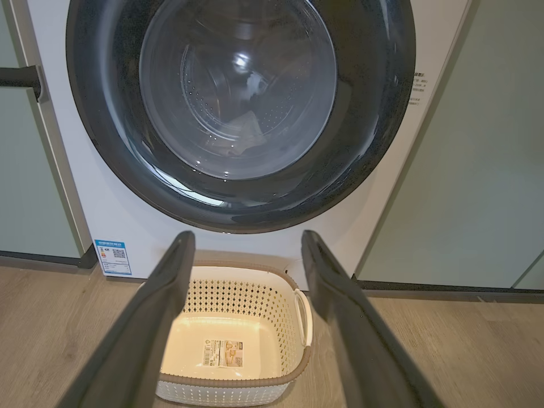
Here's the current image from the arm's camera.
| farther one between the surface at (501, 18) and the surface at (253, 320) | the surface at (253, 320) |
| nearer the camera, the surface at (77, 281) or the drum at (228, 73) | the drum at (228, 73) |
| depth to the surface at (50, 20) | 0.338m |
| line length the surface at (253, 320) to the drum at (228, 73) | 0.509m |
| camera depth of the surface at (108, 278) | 0.681m |
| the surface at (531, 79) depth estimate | 0.419m |
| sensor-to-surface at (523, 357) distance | 0.661m |
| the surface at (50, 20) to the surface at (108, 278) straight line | 0.575m |
